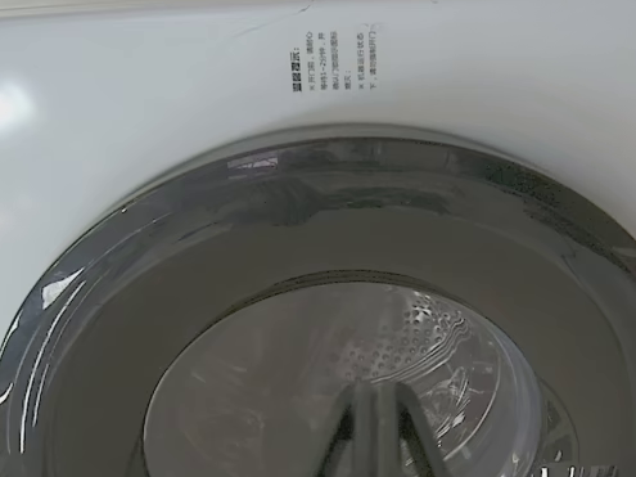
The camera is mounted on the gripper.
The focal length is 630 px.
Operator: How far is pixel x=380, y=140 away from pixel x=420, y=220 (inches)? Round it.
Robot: 2 in.
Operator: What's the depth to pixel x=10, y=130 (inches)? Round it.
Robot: 13 in.
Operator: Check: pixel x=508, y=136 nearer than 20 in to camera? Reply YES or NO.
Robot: YES.
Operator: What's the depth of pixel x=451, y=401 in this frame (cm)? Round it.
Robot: 45 cm.
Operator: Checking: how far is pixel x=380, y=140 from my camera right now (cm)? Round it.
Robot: 31 cm.
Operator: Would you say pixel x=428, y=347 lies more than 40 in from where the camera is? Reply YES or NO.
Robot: NO.
